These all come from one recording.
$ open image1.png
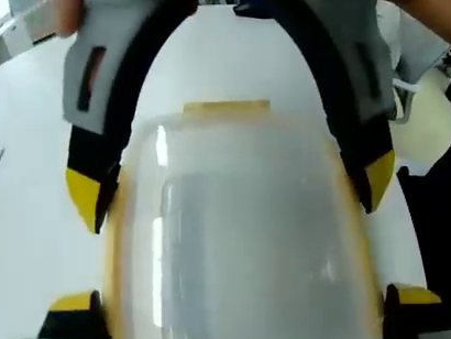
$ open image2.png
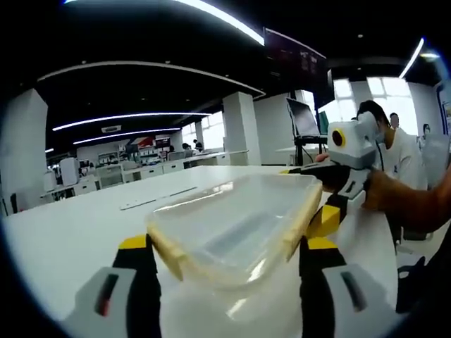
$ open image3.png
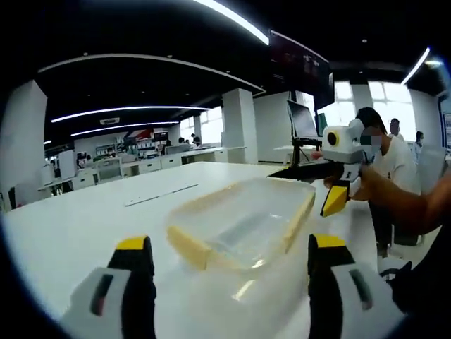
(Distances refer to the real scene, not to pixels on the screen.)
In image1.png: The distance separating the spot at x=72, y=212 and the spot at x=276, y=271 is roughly 8.1 in.
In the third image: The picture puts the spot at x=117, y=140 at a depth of 193.9 in.
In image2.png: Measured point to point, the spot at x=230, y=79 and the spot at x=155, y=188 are 142.8 in apart.
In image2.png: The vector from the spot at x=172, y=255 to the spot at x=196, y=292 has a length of 3.2 in.
